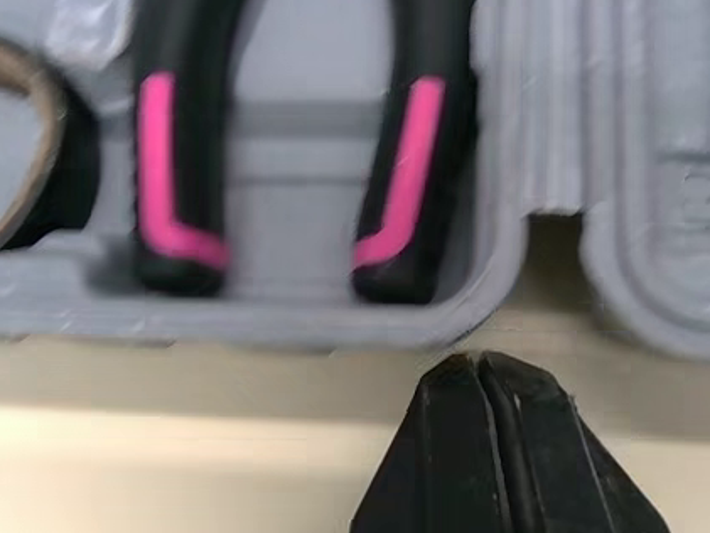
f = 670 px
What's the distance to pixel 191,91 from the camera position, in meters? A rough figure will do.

Depth: 0.11 meters.

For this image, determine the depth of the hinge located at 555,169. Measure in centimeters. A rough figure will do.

Around 9 centimeters.

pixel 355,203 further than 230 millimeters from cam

No

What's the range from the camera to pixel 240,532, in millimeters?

95 millimeters.

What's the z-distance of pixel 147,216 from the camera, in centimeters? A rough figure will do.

It's roughly 10 centimeters from the lens.

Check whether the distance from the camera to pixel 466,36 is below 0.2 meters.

Yes

